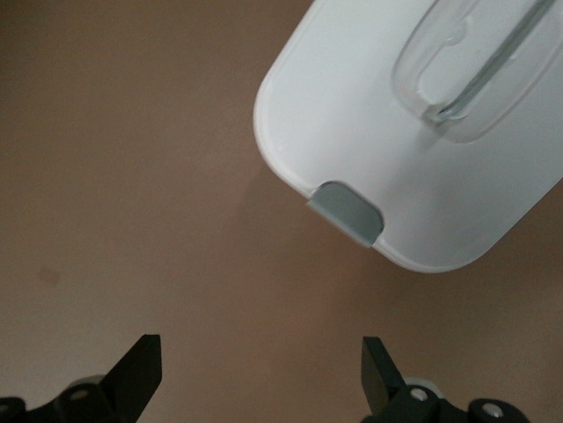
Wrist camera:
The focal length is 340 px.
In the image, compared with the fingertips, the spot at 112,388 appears lower.
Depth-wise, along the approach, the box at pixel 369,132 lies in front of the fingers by 11 centimetres.
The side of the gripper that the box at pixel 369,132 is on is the right.
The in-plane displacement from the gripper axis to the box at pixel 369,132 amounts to 8 centimetres to the right and 12 centimetres up.
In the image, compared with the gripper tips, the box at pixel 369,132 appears higher.
